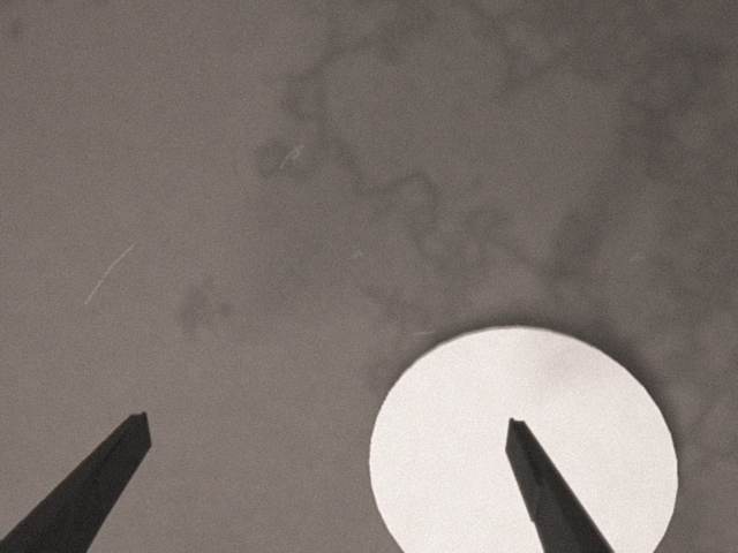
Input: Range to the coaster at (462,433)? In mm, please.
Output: 145 millimetres.
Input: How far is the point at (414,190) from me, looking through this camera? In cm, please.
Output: 14.3 centimetres.
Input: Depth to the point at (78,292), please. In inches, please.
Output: 6.6 inches.
